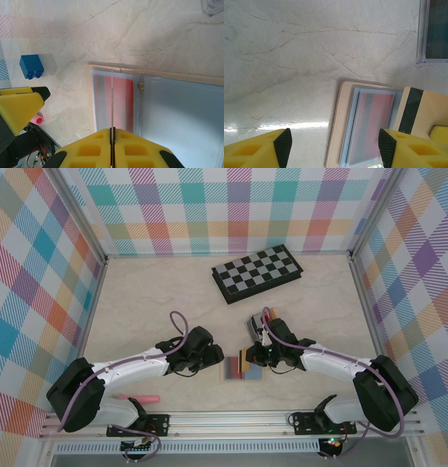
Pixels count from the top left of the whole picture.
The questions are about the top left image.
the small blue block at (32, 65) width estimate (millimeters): 41
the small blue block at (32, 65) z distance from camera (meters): 0.276
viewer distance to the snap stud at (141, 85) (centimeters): 13.2
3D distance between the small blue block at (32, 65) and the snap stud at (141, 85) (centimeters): 23.9
